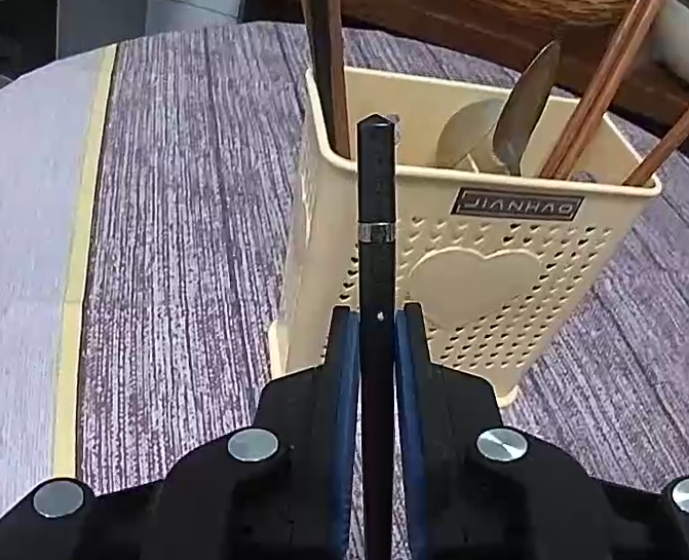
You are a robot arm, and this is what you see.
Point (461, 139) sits 27.4 cm from the camera.
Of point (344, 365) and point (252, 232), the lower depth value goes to point (344, 365).
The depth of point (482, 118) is 27.0 cm.
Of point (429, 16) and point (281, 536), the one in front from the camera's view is point (281, 536).
